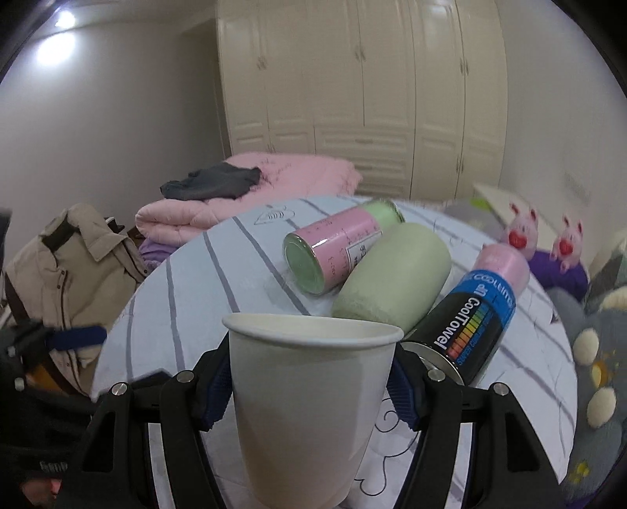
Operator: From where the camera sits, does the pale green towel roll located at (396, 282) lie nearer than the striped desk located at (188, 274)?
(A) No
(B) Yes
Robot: (B) Yes
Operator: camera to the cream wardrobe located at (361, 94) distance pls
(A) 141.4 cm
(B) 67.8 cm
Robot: (A) 141.4 cm
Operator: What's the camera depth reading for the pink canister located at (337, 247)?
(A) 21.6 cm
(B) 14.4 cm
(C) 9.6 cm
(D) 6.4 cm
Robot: (A) 21.6 cm
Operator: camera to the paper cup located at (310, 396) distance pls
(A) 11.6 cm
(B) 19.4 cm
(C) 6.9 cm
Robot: (C) 6.9 cm
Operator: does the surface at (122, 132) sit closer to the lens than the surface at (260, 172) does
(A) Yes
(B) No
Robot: (B) No
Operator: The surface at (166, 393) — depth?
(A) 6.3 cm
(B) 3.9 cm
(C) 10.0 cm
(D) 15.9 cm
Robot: (A) 6.3 cm
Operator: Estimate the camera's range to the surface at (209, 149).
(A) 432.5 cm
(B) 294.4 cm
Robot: (B) 294.4 cm
